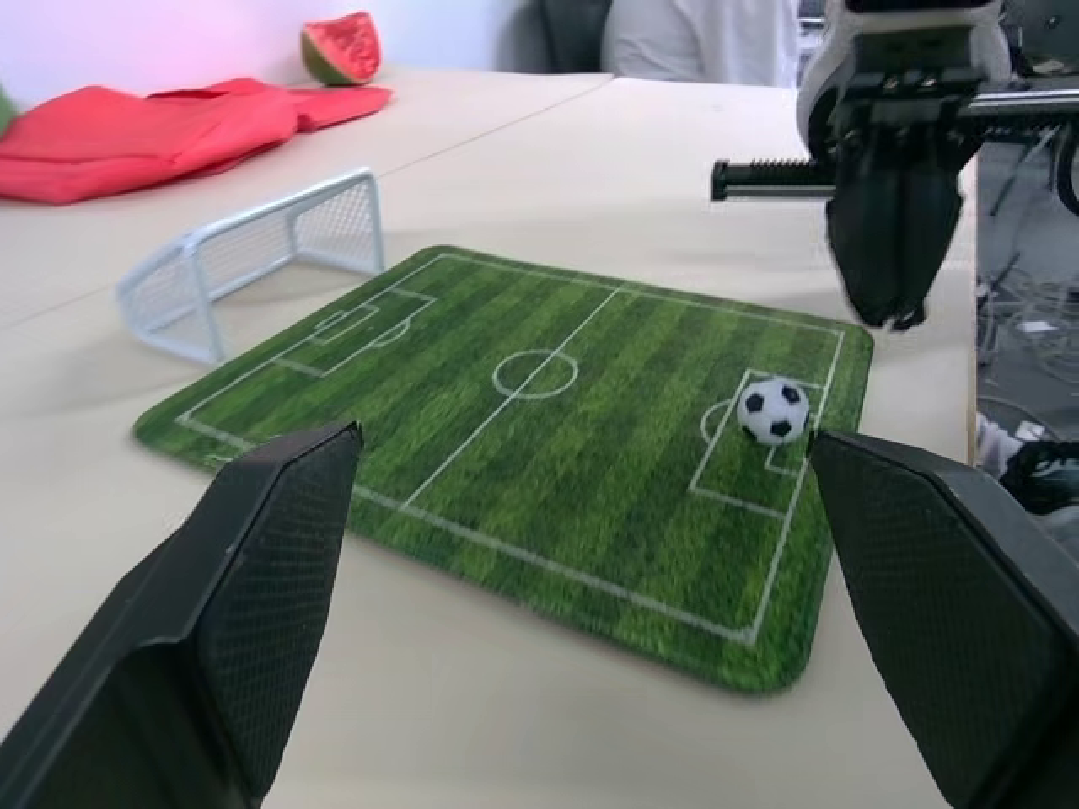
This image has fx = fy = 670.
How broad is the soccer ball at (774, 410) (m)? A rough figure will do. 0.02 metres
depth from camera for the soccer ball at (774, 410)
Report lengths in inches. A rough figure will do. 8 inches
